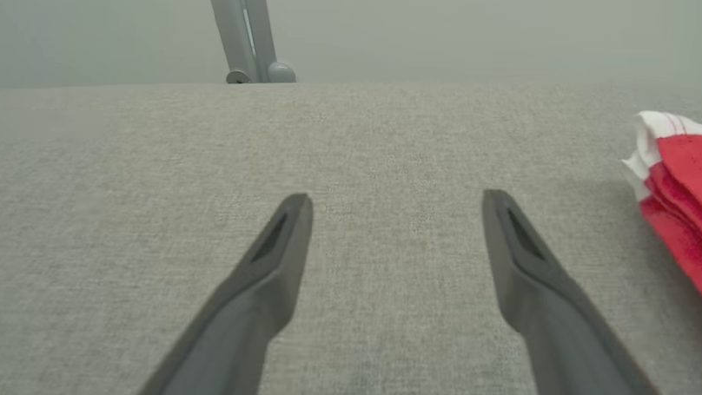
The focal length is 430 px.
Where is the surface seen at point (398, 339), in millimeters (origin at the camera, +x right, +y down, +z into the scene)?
(18, 53, 162)

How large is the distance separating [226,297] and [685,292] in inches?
7.40

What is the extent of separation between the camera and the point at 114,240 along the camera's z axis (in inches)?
8.07

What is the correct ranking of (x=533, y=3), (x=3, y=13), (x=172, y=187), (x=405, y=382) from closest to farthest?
(x=405, y=382), (x=172, y=187), (x=533, y=3), (x=3, y=13)

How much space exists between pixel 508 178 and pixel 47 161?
0.870 ft

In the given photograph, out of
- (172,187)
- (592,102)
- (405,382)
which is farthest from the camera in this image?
(592,102)

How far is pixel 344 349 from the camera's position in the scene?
16.1 cm

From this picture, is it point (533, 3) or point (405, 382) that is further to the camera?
point (533, 3)

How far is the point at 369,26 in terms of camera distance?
59.8cm

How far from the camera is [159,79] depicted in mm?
668

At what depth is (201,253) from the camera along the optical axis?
196mm

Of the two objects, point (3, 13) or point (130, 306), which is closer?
point (130, 306)

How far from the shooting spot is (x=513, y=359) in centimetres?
15.5

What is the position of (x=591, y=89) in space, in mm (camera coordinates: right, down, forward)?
(186, -83, 316)

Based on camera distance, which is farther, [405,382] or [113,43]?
[113,43]

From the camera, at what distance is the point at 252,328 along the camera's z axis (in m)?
0.07

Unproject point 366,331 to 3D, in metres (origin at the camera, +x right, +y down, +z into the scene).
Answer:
(0.006, 0.050, 0.165)

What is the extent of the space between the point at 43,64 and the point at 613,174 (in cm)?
77.4

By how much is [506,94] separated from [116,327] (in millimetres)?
281

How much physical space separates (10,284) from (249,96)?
0.19 meters

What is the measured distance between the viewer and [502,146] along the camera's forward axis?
0.828ft

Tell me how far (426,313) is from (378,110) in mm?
166

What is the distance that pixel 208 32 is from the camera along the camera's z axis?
0.61 meters
